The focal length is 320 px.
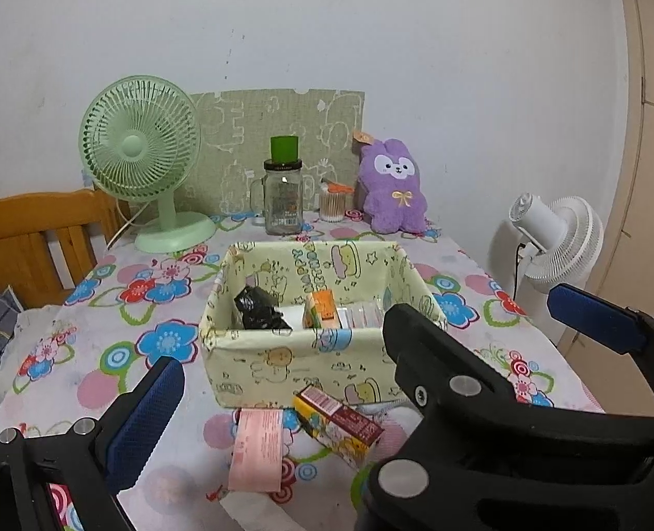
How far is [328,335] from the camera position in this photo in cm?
22.2

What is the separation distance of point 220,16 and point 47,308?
71.8 centimetres

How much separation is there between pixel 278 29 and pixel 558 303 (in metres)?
0.69

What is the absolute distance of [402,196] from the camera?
61.3 centimetres

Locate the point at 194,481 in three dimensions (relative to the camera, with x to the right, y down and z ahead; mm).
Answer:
(-104, 173, 195)

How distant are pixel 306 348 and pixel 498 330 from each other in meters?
0.29

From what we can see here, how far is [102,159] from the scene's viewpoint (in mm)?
395

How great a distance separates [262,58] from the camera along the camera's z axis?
0.56m

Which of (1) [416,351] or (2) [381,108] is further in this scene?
(2) [381,108]

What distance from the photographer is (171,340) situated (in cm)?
33.8

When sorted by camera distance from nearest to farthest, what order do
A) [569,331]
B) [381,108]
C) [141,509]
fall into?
[141,509], [381,108], [569,331]

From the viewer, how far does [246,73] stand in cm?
56.5

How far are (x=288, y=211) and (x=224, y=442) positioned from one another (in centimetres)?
42.9

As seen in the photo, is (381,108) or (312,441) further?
(381,108)

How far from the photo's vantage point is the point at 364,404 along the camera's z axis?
0.28m

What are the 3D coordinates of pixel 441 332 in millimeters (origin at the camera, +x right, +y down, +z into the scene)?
(32, 18, 82)

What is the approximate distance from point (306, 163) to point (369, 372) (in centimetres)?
54.6

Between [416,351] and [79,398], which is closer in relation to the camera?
[416,351]

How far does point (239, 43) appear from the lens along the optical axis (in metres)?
0.53

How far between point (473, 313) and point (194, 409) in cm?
36.6

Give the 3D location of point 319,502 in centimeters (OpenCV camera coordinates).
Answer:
(-0.4, 17.9, 19.2)

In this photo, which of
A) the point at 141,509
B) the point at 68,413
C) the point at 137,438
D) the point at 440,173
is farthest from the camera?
the point at 440,173

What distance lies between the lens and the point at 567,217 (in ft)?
2.19
